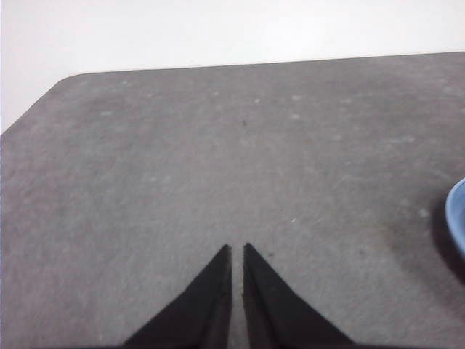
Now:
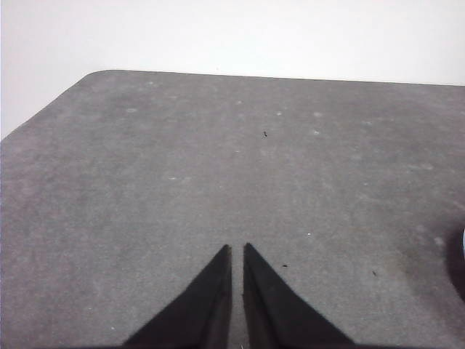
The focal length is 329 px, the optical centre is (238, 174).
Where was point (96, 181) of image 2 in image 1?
[74, 190]
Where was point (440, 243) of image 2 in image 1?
[425, 214]
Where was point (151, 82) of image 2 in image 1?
[125, 82]
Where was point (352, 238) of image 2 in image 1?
[336, 219]
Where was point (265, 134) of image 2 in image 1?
[244, 123]
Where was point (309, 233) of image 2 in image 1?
[293, 219]
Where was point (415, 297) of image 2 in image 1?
[403, 272]
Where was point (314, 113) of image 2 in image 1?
[292, 97]
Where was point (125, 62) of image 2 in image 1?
[96, 64]
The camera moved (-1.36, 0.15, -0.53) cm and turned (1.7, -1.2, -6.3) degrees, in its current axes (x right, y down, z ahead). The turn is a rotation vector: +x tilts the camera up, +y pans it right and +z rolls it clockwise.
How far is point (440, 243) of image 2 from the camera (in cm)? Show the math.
In image 1: (425, 214)
Lens distortion: small
Corrected for the turn = (425, 214) rotated by (-1.7, 1.2, 6.3) degrees = (429, 246)
Parallax in x = 429 − 440 = -11 px
Pixels from centre = 429 − 238 = 191 px
Depth = (focal length × move right − pixels from centre × move ahead) ÷ parallax = (329 × (-1.36) − 191 × (-0.53)) ÷ (-11) = (-447.44 − (-101.23)) ÷ (-11) = -346.21 ÷ (-11) = 31.5 cm
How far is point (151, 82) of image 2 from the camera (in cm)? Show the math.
In image 1: (125, 82)
Lens distortion: small
Corrected for the turn = (125, 82) rotated by (-1.7, 1.2, 6.3) degrees = (144, 82)
Parallax in x = 144 − 151 = -7 px, too small to triangulate
Depth ≈ 66.1 cm
